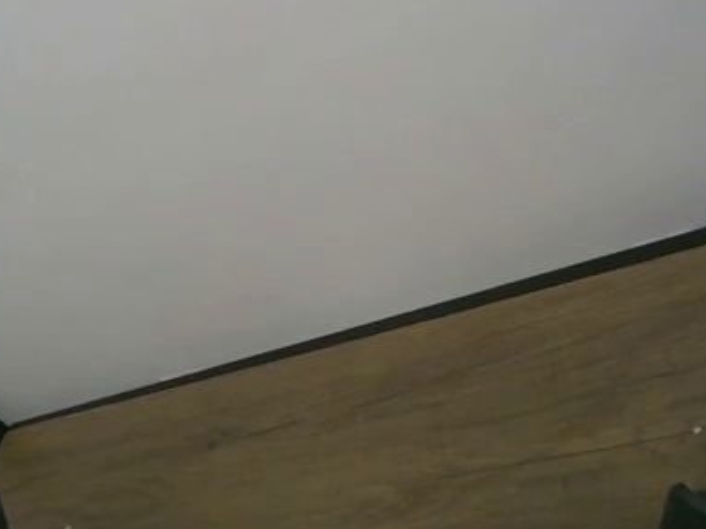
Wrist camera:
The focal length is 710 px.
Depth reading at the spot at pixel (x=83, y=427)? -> 82.7 centimetres.
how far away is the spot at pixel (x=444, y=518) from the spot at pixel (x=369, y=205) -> 27.2 centimetres.
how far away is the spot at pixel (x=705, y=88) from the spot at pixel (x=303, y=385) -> 42.2 centimetres.
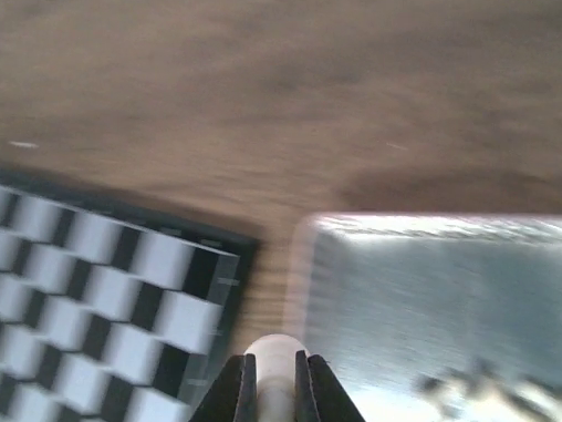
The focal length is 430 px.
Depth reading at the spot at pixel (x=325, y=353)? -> 24.7 centimetres.
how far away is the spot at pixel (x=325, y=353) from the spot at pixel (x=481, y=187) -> 12.9 centimetres.
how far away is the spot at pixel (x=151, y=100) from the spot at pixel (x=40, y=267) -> 15.5 centimetres.
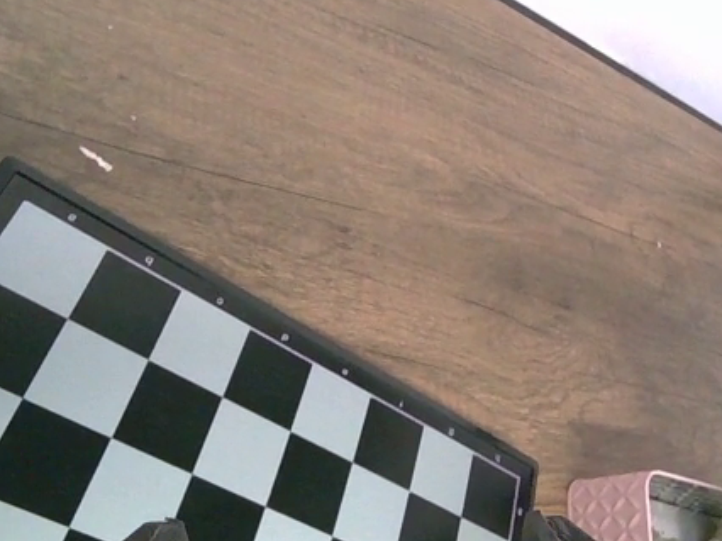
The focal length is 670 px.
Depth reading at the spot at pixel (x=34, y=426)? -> 21.1 centimetres.
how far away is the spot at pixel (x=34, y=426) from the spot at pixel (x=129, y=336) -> 4.5 centimetres.
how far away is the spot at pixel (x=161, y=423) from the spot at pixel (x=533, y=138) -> 34.2 centimetres.
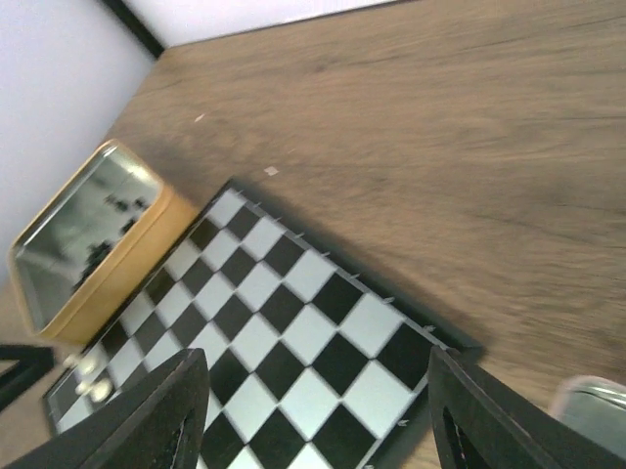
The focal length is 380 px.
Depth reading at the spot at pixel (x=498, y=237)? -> 25.4 centimetres.
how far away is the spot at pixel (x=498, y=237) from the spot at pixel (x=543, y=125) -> 9.7 centimetres.
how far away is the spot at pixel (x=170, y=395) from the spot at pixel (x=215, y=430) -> 21.6 centimetres.
